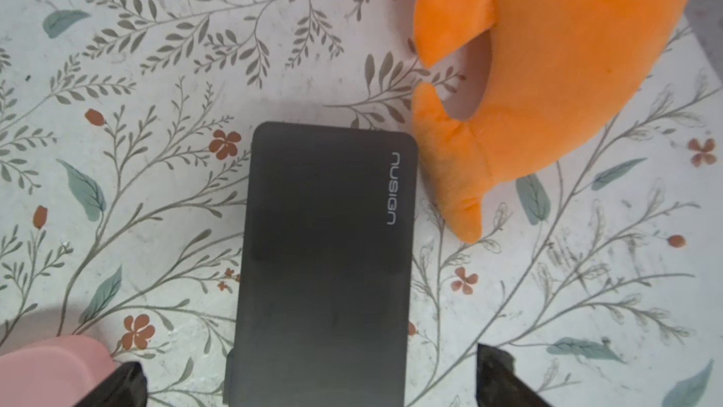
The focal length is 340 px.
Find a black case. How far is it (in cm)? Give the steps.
Position in the image: (313, 393)
Opposite edges: (237, 311), (407, 321)
Apparent size = sqrt((407 - 237)^2 + (321 - 311)^2) = 170 px
Real size ≈ 6.8 cm
Distance = focal length * real size / apparent size = 340 * 6.8 / 170 = 13.6 cm
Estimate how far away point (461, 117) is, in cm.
16.4
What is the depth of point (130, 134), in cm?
16.6
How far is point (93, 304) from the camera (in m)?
0.160
